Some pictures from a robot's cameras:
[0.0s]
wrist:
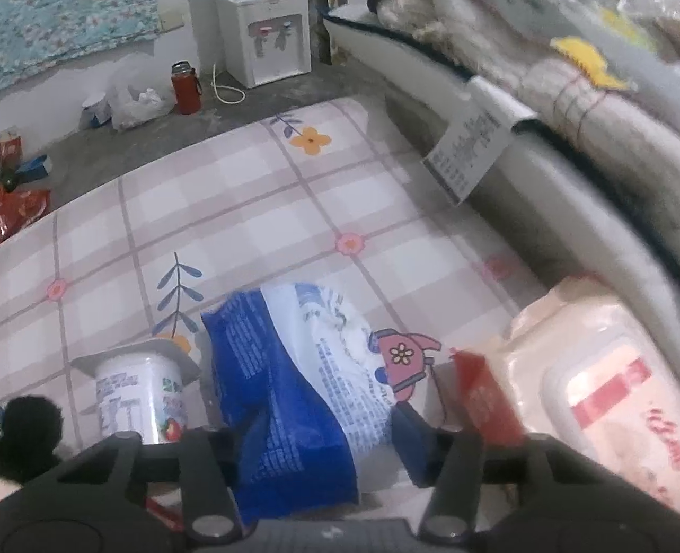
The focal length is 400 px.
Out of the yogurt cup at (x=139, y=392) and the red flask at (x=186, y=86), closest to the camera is the yogurt cup.
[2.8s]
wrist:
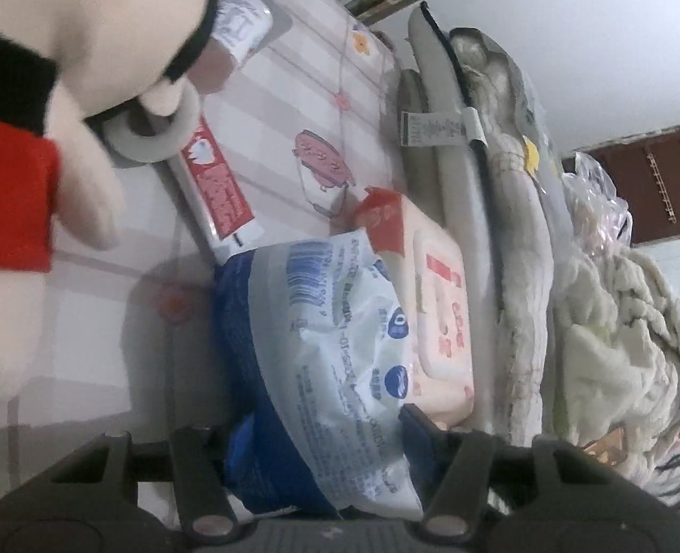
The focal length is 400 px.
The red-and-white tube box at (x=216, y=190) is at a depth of 0.214 meters.
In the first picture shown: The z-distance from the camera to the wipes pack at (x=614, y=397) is 0.159 meters.
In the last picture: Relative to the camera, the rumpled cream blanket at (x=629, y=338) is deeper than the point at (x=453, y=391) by 0.174 meters.
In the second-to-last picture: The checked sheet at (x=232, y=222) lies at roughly 0.305 meters from the camera.
